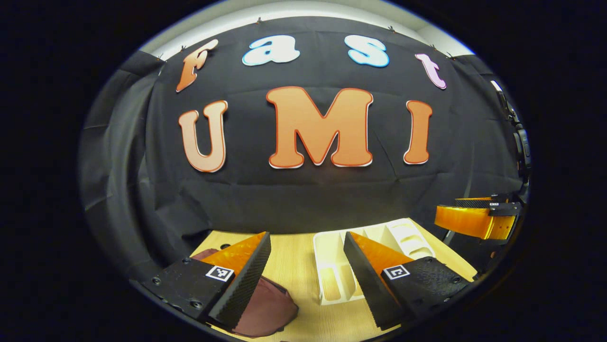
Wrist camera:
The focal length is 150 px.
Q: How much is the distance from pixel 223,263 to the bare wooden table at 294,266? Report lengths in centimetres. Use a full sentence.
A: The distance separating pixel 223,263 and the bare wooden table at 294,266 is roughly 54.3 cm.
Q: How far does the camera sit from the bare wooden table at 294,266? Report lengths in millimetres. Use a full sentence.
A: From the lens, the bare wooden table at 294,266 is about 503 mm away.
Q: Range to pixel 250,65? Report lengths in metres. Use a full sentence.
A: From the viewpoint of this photo, pixel 250,65 is 0.383 m away.
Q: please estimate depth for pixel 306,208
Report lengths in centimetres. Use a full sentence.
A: Pixel 306,208 is at a depth of 62.8 cm.
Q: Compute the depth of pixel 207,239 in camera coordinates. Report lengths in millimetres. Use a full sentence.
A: Looking through the camera, pixel 207,239 is about 645 mm away.
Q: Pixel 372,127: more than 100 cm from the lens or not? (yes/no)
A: No
